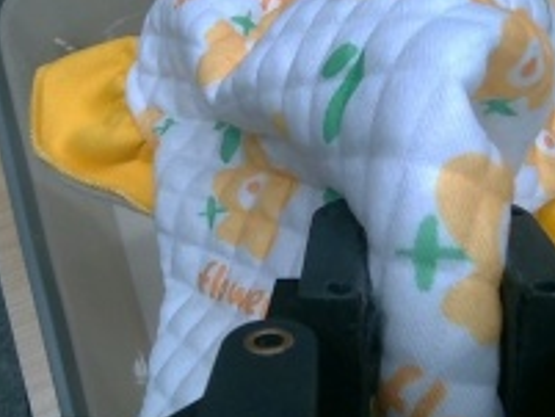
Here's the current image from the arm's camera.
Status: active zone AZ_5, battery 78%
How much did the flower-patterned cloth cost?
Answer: I can't tell what the cloth cost from a photo.
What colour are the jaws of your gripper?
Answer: My gripper's jaws are black.
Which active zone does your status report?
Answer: AZ_5
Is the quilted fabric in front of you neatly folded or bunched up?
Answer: The quilted fabric is bunched up.
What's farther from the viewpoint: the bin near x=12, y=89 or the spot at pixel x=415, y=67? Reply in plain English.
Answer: The bin near x=12, y=89 is farther.
